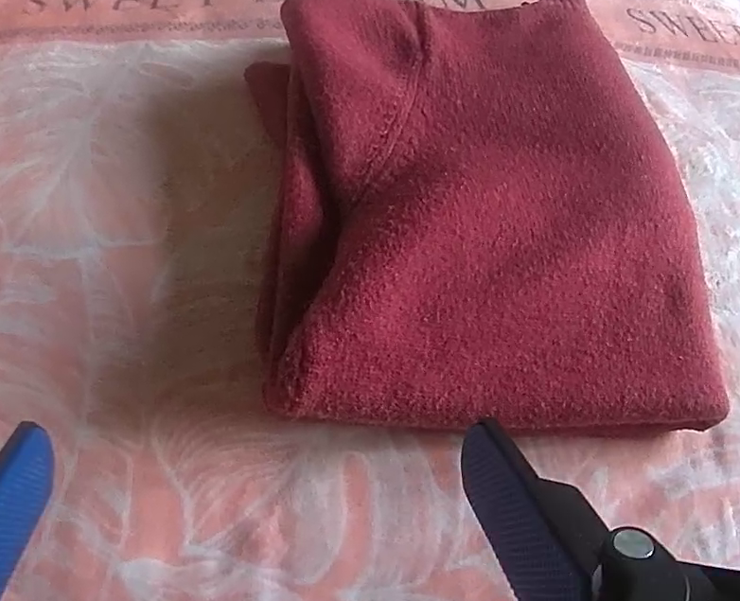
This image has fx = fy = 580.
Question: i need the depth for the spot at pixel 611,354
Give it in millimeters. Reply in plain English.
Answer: About 253 millimeters from the camera.

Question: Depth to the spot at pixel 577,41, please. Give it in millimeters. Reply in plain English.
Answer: It's 337 millimeters away.

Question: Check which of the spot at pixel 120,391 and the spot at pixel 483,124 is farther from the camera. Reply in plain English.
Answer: The spot at pixel 483,124 lies farther out.

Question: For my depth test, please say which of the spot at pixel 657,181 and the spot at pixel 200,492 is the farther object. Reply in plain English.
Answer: The spot at pixel 657,181, by depth.

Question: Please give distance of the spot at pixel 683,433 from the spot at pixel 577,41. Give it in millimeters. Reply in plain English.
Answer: Close to 245 millimeters.

